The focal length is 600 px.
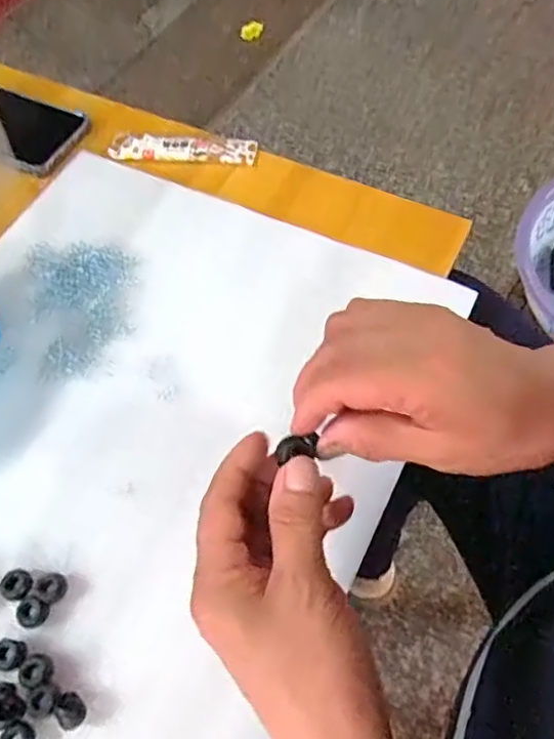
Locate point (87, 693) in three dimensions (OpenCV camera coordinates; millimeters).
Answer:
(-105, 180, 335)

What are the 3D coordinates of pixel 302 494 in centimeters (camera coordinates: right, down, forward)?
(1.1, 5.3, 25.4)

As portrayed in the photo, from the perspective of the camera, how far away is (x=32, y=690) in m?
0.333

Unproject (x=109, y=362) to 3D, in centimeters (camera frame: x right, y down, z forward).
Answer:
(-12.2, -0.5, 43.7)

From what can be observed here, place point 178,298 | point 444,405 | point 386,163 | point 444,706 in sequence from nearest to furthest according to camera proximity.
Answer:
point 444,405
point 178,298
point 444,706
point 386,163

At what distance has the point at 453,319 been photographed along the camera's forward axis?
0.890ft

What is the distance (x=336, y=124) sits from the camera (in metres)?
1.207

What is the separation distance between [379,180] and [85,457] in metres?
0.904

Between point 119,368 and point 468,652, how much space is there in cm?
63.1

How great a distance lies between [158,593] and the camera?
361 mm

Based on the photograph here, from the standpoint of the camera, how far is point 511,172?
1.147 metres

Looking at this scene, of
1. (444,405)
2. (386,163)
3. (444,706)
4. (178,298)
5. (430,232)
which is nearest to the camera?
(444,405)

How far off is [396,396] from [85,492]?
24.0cm

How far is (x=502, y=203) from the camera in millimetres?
1115

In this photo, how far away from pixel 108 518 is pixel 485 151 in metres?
1.047

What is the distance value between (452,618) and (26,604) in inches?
24.60

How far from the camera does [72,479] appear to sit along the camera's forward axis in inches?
15.56

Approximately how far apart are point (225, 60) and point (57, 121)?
2.839ft

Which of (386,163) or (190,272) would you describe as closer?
(190,272)

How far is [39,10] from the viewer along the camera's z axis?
1.259m

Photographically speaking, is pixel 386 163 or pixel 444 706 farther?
pixel 386 163

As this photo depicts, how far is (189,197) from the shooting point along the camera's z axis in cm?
51.5

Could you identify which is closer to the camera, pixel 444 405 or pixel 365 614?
pixel 444 405
